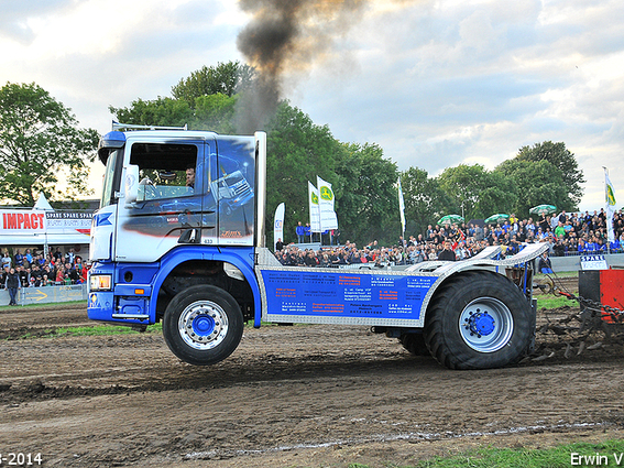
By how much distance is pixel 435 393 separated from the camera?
19.4 ft

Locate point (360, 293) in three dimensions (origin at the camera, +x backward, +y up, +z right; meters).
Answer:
(-6.89, -0.76, 0.62)

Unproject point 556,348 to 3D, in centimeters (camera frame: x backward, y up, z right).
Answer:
(-809, -172, 367)

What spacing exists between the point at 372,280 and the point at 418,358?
80.8 inches

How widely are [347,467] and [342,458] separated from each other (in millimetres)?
177

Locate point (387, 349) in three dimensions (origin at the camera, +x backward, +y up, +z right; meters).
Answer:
(-9.09, -1.95, 1.28)

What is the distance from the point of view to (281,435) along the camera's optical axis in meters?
4.65

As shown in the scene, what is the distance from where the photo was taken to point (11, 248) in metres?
30.5

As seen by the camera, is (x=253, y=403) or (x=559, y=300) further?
(x=559, y=300)

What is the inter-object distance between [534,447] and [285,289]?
11.2ft

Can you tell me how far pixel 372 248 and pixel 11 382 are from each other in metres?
14.7

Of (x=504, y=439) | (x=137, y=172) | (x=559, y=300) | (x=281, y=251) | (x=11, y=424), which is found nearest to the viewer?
(x=504, y=439)

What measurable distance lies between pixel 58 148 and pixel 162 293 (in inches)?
1558

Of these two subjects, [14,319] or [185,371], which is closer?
[185,371]

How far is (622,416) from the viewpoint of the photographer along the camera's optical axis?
4.88 m

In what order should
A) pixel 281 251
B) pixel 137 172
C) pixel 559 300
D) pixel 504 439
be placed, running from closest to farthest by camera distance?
1. pixel 504 439
2. pixel 137 172
3. pixel 281 251
4. pixel 559 300

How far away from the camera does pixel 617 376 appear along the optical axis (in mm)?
6339

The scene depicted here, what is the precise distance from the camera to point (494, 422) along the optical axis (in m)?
4.85

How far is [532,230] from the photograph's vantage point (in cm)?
2630

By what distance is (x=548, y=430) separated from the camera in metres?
4.61

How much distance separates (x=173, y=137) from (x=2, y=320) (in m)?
12.5

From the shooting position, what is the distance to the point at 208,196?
6.80m
